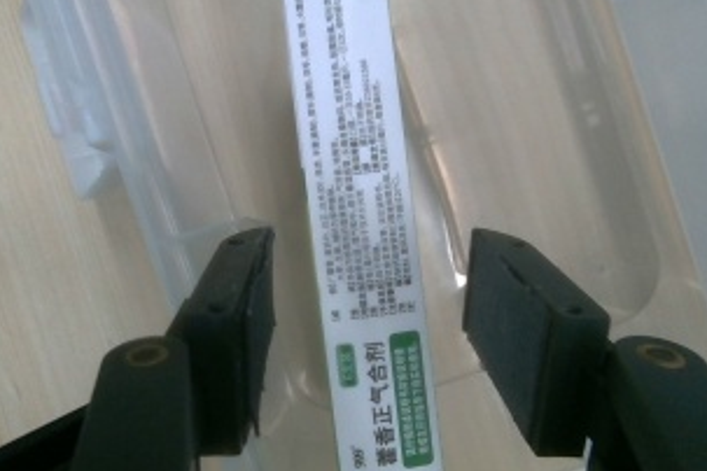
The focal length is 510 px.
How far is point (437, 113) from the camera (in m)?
0.229
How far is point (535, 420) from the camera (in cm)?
7.6
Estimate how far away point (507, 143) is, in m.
0.229
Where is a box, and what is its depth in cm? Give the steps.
Pixel: (367, 220)
Edge pixels: (311, 237), (413, 225)
Span in the image = sqrt((413 - 311)**2 + (237 - 225)**2) = 103 px
Physical span ~ 2.7 cm
Depth = focal length * physical span / span in the image = 510 * 2.7 / 103 = 13.4 cm
